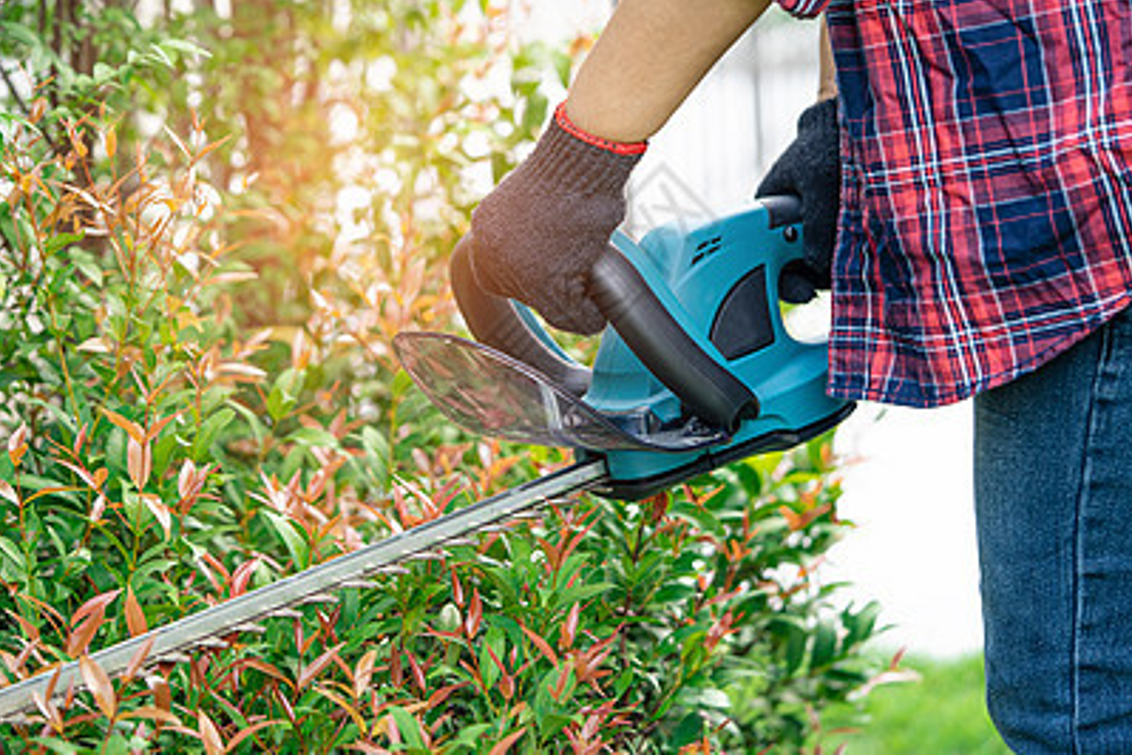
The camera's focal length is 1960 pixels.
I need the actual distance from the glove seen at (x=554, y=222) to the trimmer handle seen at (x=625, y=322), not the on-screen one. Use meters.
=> 0.1 m
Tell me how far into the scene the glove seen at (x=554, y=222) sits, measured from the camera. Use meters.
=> 1.3 m
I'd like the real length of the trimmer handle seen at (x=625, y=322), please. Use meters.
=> 0.2 m
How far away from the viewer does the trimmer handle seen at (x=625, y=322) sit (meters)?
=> 1.4 m
